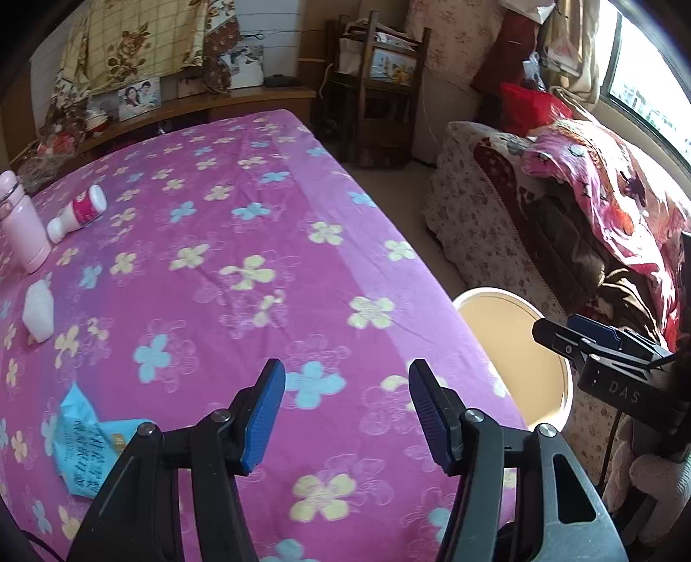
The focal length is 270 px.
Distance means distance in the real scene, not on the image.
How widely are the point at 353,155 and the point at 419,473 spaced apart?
1.416 m

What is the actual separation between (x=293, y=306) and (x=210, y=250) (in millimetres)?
112

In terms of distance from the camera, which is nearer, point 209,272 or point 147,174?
point 209,272

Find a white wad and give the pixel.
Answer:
(39, 309)

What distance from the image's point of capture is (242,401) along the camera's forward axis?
84 mm

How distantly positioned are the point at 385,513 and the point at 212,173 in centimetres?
45.6

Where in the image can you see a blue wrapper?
[84, 445]

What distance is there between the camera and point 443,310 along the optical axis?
23.8 cm

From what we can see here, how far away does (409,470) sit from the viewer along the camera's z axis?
14.8 centimetres

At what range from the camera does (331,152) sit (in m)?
1.415

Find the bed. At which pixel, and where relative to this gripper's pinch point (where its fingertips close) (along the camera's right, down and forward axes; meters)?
[242,242], offset (-0.105, -0.091, 0.124)

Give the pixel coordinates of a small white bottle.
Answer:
(78, 213)

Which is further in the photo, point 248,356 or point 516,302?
point 516,302

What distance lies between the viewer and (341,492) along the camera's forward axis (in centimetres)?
13.6

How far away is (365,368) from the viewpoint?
19.3 cm

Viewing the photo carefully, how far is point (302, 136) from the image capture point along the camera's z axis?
1.520 feet

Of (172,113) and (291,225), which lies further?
(172,113)

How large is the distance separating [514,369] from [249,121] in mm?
809

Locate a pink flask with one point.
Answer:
(22, 225)

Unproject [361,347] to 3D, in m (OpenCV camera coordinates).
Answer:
(0.013, 0.039, 0.203)

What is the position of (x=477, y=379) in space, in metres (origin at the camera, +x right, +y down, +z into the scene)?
(0.113, 0.070, 0.198)

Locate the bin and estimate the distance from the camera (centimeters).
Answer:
[525, 346], 39.7 centimeters

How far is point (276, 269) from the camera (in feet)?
0.784
